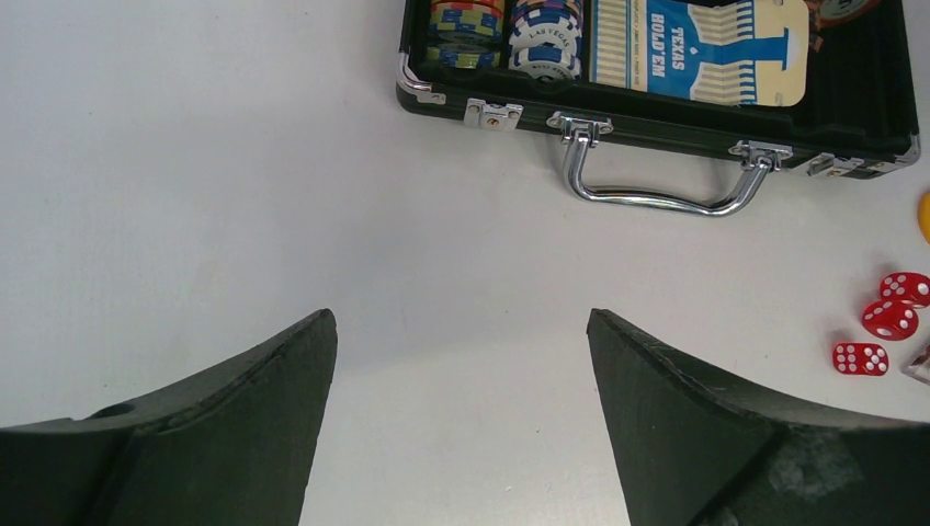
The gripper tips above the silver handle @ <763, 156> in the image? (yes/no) No.
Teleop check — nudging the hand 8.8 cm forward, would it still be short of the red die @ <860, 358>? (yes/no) No.
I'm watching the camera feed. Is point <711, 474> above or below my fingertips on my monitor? Below.
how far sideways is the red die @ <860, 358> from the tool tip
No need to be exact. 22 cm to the right.
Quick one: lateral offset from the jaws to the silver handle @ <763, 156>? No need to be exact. 16 cm to the right.
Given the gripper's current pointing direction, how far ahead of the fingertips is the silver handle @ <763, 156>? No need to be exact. ~13 cm.
